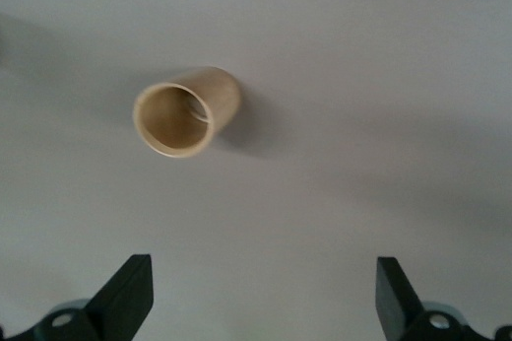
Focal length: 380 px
### How does the arm need to move the fingertips, in the gripper frame, to reach the tan cup? Say it as you would aloud.
Left: five inches, up: two inches and forward: twelve inches.

